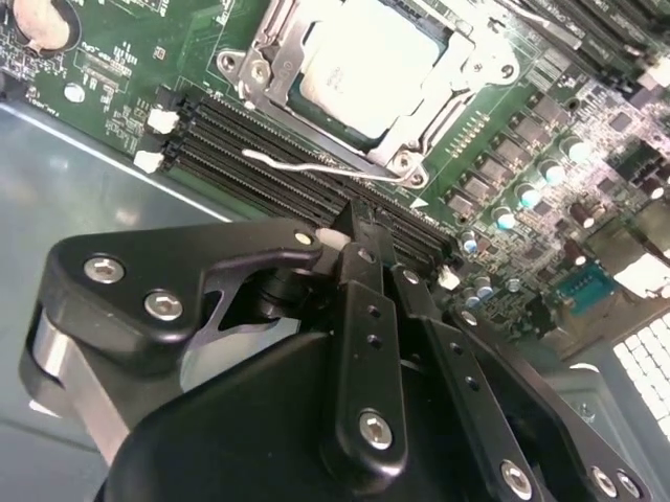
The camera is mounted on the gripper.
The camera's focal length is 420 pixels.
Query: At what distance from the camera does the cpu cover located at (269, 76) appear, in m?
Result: 0.161m
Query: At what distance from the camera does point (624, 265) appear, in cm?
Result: 17.8cm
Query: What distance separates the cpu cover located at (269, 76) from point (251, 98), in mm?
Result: 13mm
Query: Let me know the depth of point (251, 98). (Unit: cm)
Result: 16.9cm
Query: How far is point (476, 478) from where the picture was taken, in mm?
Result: 64mm
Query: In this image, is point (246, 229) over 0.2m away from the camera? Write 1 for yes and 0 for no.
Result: 0
